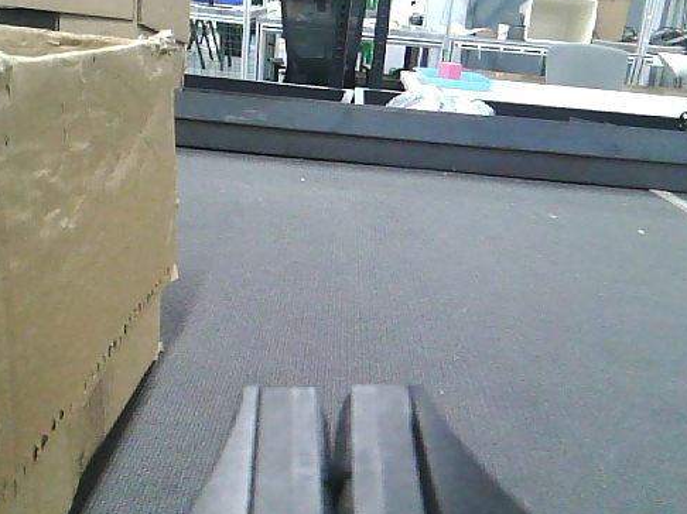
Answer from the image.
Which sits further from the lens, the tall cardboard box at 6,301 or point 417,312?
Point 417,312
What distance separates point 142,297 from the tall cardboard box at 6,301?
Approx. 18 centimetres
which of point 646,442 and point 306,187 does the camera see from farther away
Point 306,187
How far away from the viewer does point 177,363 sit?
Approx. 45 centimetres
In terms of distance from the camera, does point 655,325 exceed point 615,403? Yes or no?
Yes
